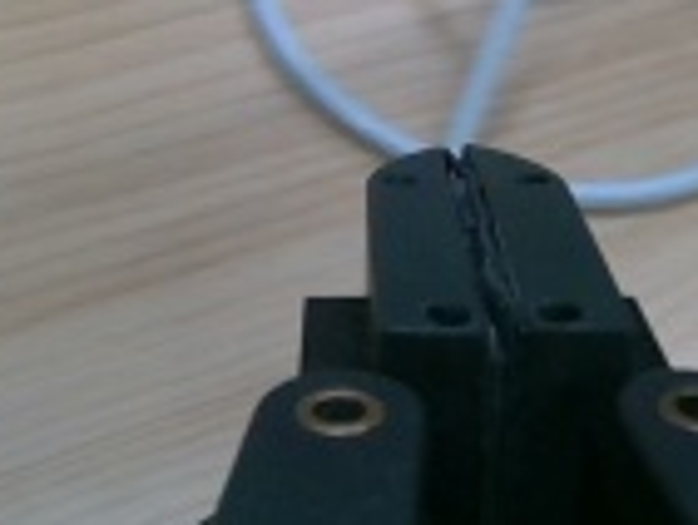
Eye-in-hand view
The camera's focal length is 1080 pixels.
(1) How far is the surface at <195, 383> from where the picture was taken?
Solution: 7.6 in.
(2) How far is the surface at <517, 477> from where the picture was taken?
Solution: 3.2 in.
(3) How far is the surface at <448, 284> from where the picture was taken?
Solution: 3.4 in.
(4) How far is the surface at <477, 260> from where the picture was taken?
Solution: 3.7 in.
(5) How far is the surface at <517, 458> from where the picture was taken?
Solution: 3.2 in.
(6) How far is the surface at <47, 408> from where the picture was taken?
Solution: 7.3 in.
